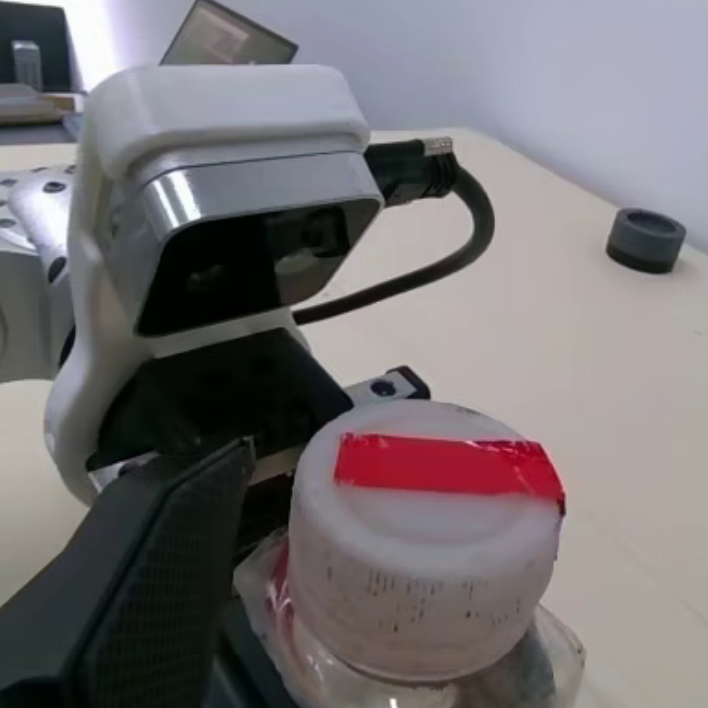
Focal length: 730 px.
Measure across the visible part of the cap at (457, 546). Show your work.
True size ~ 4.0 cm
Endpoints: (289, 523), (553, 560)
Size in the image = sqrt((553 - 289)**2 + (560 - 523)**2) = 267 px
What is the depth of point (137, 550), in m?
0.068
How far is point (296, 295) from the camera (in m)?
0.174
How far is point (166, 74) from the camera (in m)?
0.121
